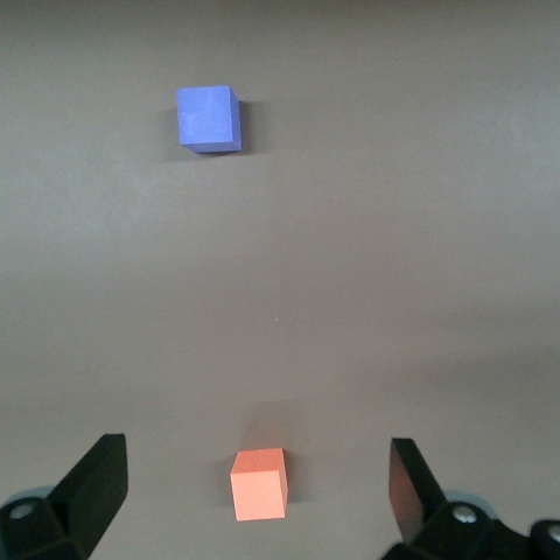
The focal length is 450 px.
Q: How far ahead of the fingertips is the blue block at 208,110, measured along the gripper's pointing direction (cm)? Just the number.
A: 35.8
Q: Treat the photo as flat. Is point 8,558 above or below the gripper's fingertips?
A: below
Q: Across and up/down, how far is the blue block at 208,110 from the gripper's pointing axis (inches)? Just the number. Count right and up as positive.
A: (-3.1, 8.2)
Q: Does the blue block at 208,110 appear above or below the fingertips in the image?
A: above
